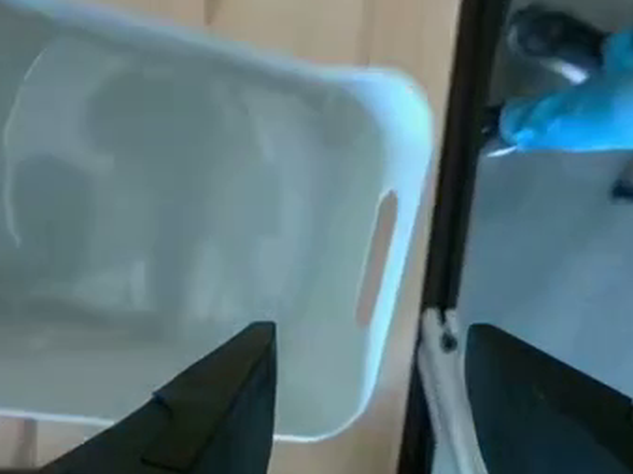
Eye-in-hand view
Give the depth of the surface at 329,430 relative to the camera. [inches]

about 9.2 inches

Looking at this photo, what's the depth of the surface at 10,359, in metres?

about 0.245 metres

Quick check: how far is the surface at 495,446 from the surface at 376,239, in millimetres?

about 167 millimetres

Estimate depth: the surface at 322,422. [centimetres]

about 24.3 centimetres

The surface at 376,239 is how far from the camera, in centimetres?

about 25.4 centimetres

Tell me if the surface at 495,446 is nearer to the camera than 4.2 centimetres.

no

